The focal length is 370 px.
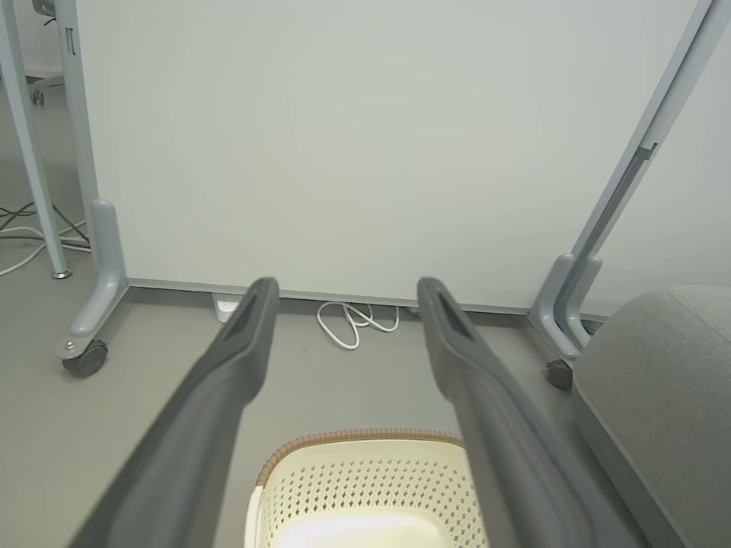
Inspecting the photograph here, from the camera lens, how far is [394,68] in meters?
0.585

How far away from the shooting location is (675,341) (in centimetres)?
50.8

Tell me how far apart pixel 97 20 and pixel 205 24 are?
0.500 feet

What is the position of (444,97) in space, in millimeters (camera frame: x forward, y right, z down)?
(620, 133, -299)

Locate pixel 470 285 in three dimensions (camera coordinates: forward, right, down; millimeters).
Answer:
(856, 239, 24)

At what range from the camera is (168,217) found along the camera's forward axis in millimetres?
675

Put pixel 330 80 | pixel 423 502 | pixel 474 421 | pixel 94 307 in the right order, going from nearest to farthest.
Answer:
pixel 474 421, pixel 423 502, pixel 330 80, pixel 94 307

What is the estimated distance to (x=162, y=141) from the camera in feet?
1.968

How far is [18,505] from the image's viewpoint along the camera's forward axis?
1.474ft

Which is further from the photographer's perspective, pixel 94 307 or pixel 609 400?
pixel 94 307

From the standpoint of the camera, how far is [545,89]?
0.634 meters

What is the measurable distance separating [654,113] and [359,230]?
0.602 metres

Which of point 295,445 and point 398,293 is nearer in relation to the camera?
point 295,445

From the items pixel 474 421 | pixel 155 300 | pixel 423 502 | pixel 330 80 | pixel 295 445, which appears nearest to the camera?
pixel 474 421

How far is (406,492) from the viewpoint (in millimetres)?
520

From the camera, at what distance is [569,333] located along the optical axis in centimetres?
90.3

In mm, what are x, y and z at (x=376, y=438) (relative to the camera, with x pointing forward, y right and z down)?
(464, 14, 203)

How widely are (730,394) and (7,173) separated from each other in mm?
1787

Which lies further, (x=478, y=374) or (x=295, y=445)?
(x=295, y=445)

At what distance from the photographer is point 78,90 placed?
540mm

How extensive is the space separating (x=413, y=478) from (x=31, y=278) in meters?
0.888

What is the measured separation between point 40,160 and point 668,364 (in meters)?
1.142

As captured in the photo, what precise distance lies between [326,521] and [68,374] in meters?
0.495
